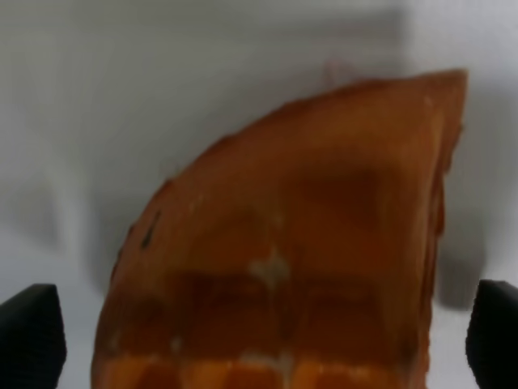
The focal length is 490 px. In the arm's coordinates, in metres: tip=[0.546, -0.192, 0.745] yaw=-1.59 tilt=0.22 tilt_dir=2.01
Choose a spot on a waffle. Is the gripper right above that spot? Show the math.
Waffle: at (300, 275)
Going straight down, the gripper lands at: (275, 322)
Offset right in the image ≈ 0.007 m
Offset up in the image ≈ 0.025 m
Image right, in the arm's axes = (cos(yaw), sin(yaw)) = (cos(-1.59), sin(-1.59)) = (-0.019, -1.000)
Image up, in the arm's axes = (-sin(yaw), cos(yaw)) = (1.000, -0.019)
Move = offset right × image right + offset up × image up = 0.007 × (-0.019, -1.000) + 0.025 × (1.000, -0.019) = (0.025, -0.007) m
Target = tip + move = (0.546, -0.192) + (0.025, -0.007) = (0.571, -0.199) m
Length of the move = √(0.025² + (-0.007)²) = 0.026 m
Lined up (within 0.02 m)? 0.026 ≥ 0.02, so no
